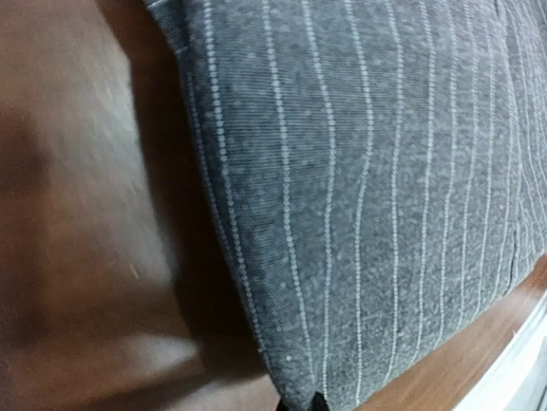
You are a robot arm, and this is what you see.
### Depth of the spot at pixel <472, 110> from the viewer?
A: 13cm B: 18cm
A

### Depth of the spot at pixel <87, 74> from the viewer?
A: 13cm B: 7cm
B

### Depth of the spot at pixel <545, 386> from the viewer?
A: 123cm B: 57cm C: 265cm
B

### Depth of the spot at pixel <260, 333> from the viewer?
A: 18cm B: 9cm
B

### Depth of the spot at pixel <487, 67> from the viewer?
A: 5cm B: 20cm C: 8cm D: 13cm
D

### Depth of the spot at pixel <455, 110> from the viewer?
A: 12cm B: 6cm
A

